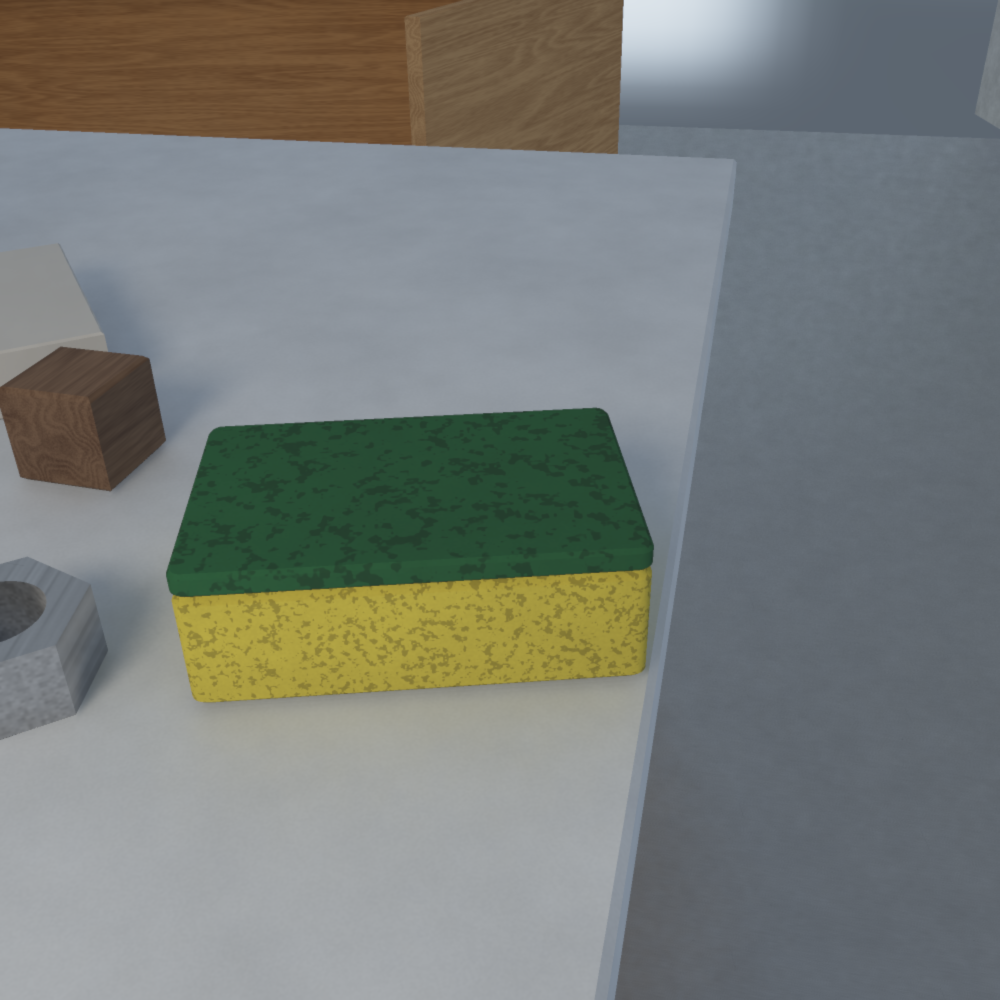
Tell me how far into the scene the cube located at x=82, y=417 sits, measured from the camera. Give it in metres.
roughly 0.31 metres

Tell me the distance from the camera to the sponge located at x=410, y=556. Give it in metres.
roughly 0.23 metres

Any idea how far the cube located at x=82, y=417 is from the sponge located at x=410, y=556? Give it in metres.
roughly 0.14 metres

